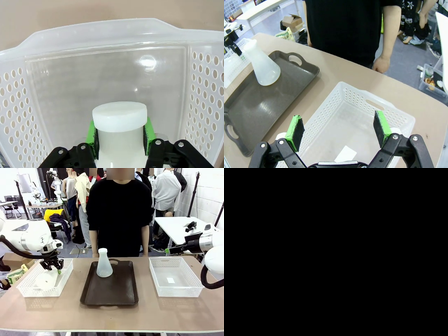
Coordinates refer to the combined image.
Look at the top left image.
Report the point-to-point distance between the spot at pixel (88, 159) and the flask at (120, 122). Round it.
0.04 m
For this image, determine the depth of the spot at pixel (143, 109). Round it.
0.13 m
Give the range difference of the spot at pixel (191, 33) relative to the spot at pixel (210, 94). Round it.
-0.04 m
